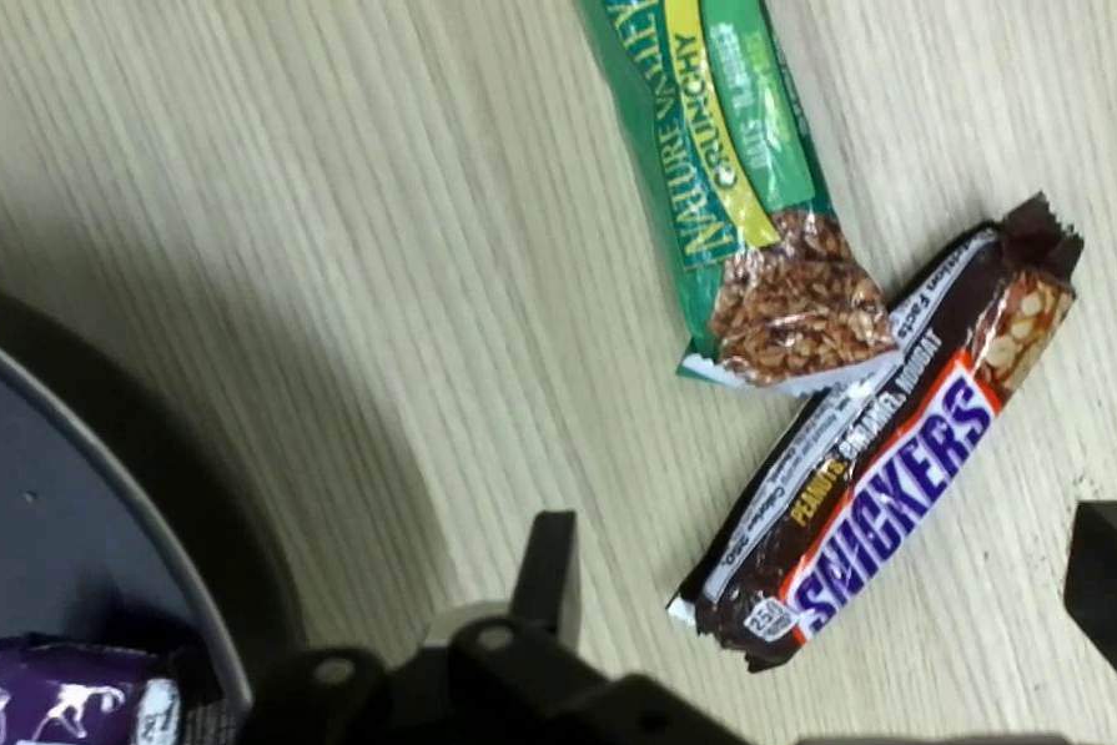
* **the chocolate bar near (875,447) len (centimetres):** 13.3
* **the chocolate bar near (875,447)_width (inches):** 1.4
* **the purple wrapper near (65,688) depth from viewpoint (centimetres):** 24.9
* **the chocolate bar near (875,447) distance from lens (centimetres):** 23.0
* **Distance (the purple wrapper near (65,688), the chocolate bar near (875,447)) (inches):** 8.9
